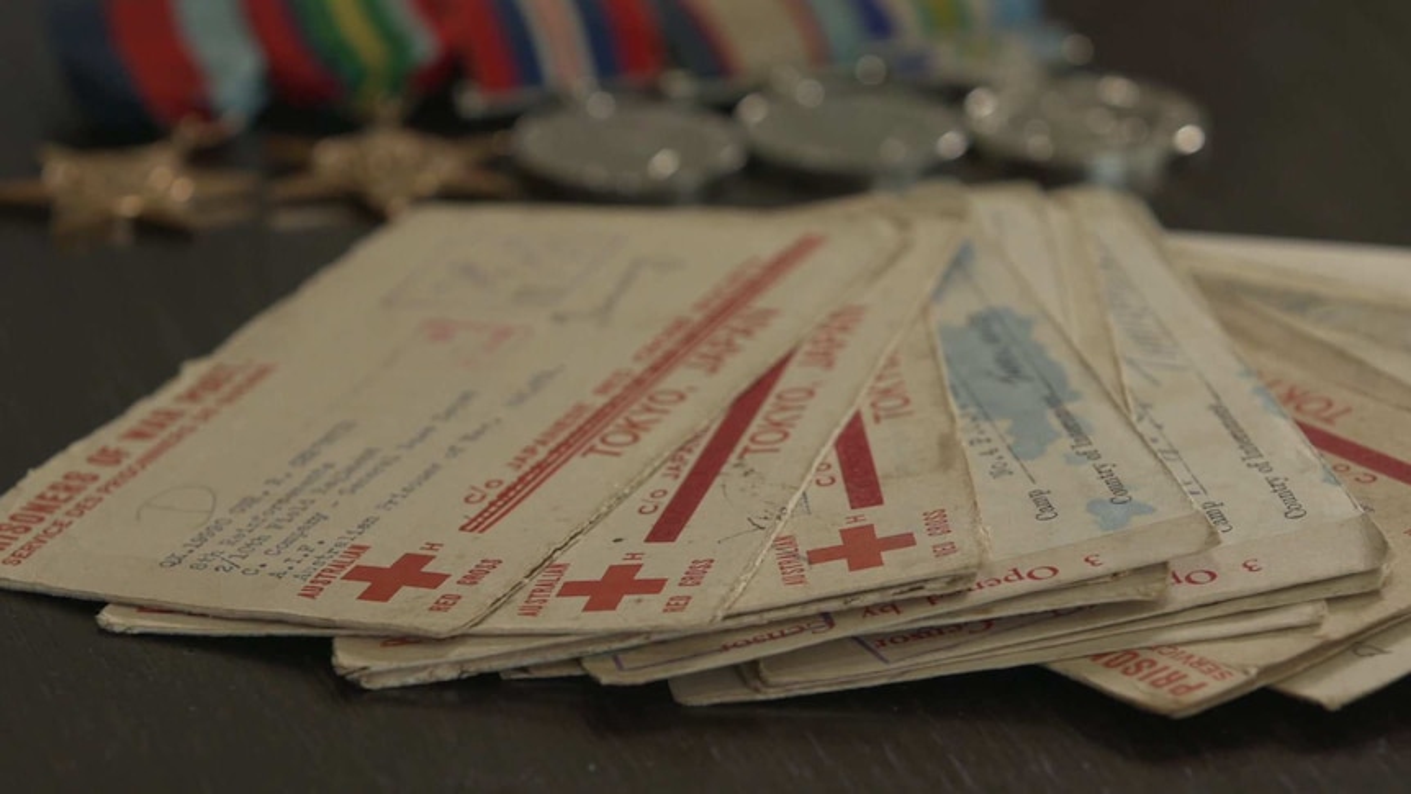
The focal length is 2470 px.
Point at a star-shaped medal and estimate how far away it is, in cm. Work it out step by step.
Pixel: (395, 167)
Edges: (274, 187), (509, 177)
Apparent size = sqrt((509 - 274)^2 + (187 - 177)^2) = 235 px
Real size ≈ 3.8 cm
Distance from the camera = focal length * real size / apparent size = 2470 * 3.8 / 235 = 39.9 cm
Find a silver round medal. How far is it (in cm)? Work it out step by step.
Pixel: (629, 149)
Edges: (511, 144), (745, 154)
Apparent size = sqrt((745 - 511)^2 + (154 - 144)^2) = 234 px
Real size ≈ 3.8 cm
Distance from the camera = focal length * real size / apparent size = 2470 * 3.8 / 234 = 40.1 cm
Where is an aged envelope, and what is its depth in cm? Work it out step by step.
Pixel: (1143, 636)
Edges: (671, 685), (1325, 611)
Apparent size = sqrt((1325 - 671)^2 + (685 - 611)^2) = 658 px
Real size ≈ 7.4 cm
Distance from the camera = focal length * real size / apparent size = 2470 * 7.4 / 658 = 27.8 cm
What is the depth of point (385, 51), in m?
0.418
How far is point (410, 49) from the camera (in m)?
0.418
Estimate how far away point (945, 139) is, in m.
0.405
